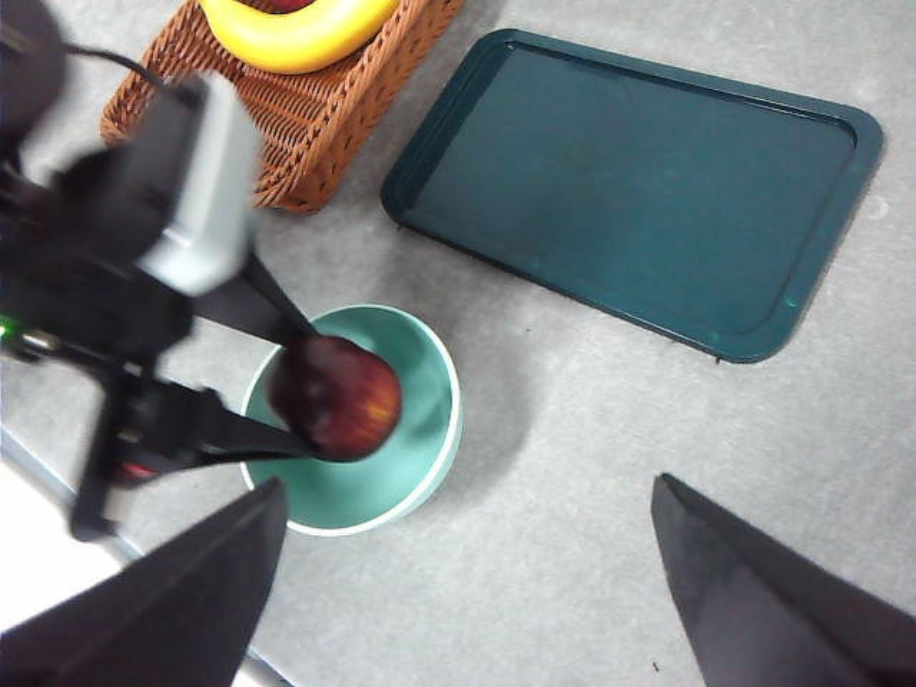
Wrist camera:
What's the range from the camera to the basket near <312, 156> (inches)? Roughly 15.4 inches
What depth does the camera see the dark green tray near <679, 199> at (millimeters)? Roughly 373 millimeters
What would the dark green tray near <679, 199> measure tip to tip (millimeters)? Roughly 267 millimeters
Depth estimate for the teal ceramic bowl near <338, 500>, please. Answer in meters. Roughly 0.349 meters
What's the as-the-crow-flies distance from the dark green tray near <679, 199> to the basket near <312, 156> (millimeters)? Roughly 218 millimeters
